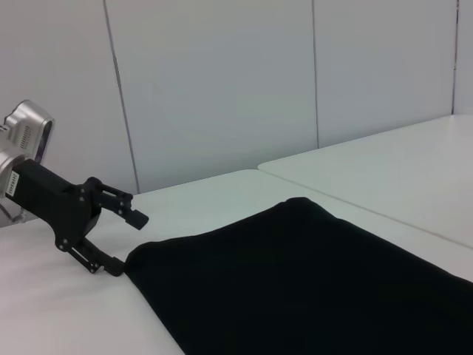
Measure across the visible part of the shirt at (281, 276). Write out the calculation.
Actual size ≈ 32.2 cm
Edge pixels: (128, 276), (454, 276)
Size in the image = 454 - 128 = 326 px
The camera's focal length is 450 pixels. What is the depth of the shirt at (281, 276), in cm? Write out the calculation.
Depth = focal length * actual size / size in the image = 450 * 32.2 / 326 = 44.4 cm
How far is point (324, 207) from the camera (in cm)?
61.9
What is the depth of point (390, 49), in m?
0.992
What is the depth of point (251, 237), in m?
0.538
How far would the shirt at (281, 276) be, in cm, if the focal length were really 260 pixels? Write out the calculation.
Depth = focal length * actual size / size in the image = 260 * 32.2 / 326 = 25.7 cm
